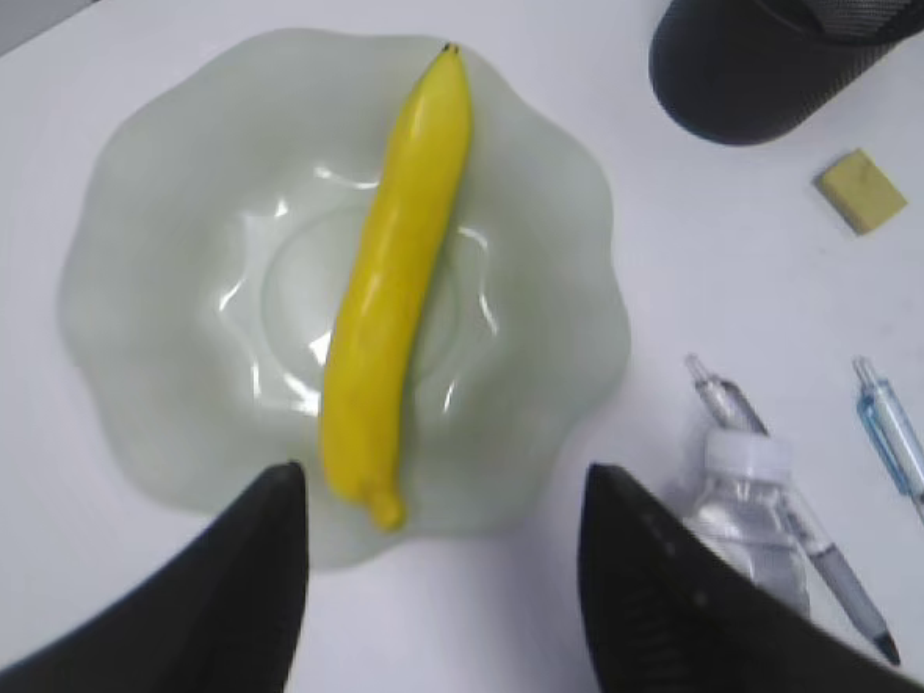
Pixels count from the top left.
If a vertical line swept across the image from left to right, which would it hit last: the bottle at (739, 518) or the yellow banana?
the bottle
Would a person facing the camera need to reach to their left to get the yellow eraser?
yes
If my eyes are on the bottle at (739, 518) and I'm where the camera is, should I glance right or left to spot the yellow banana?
left
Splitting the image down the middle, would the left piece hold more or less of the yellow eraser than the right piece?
less
